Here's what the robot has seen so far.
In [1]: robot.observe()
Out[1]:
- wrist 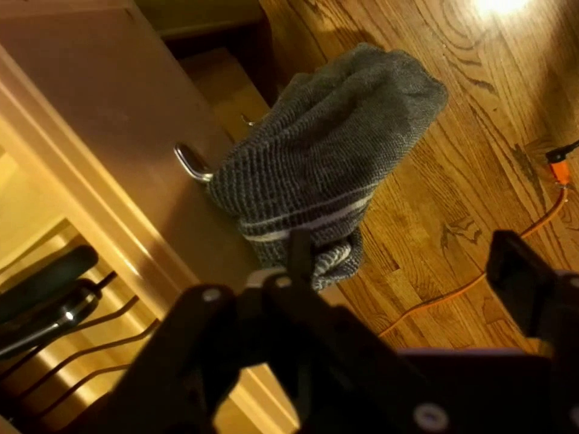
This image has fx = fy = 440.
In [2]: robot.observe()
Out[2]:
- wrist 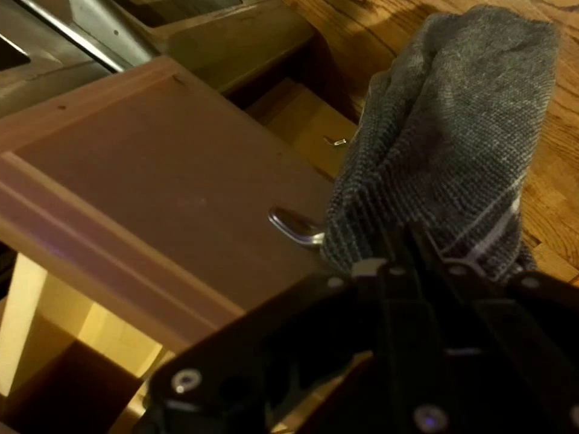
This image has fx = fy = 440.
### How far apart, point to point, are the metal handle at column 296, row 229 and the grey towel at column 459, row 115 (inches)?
Roughly 5.4 inches.

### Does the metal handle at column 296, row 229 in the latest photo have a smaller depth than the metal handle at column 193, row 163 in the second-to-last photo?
Yep.

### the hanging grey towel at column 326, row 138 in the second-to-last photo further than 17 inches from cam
Nope.

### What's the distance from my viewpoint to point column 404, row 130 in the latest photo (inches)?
Roughly 8.6 inches.

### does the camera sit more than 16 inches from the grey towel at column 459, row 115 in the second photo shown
Nope.

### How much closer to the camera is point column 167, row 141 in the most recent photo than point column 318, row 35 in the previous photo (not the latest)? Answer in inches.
30.3 inches.

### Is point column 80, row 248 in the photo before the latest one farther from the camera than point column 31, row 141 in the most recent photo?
Yep.

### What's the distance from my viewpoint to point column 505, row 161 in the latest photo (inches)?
Roughly 8.9 inches.

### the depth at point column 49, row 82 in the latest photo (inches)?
Roughly 16.0 inches.

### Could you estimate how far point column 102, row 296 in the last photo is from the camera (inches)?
Roughly 5.8 inches.

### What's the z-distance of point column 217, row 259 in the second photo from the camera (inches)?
Roughly 6.6 inches.

